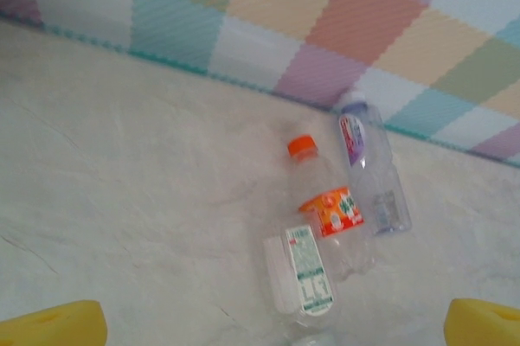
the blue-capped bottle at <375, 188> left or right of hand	right
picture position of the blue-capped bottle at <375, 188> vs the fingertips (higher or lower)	higher
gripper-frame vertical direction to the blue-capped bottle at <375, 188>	down
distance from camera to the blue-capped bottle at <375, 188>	0.383 m
